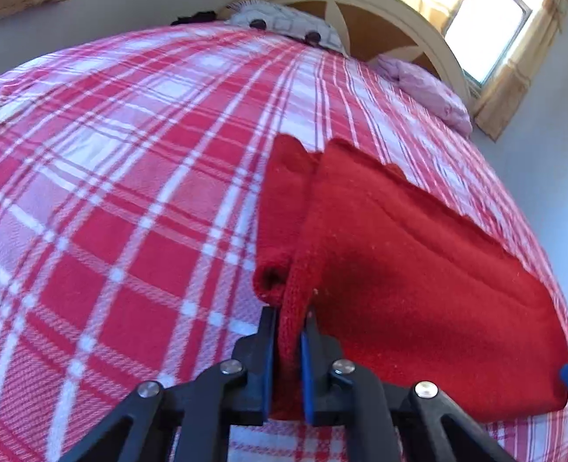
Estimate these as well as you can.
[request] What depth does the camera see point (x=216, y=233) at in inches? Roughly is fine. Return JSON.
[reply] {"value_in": 6}
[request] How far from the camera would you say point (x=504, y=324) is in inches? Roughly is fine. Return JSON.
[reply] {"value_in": 7}
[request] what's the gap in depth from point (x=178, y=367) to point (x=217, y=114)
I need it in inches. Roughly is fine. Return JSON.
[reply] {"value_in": 6}
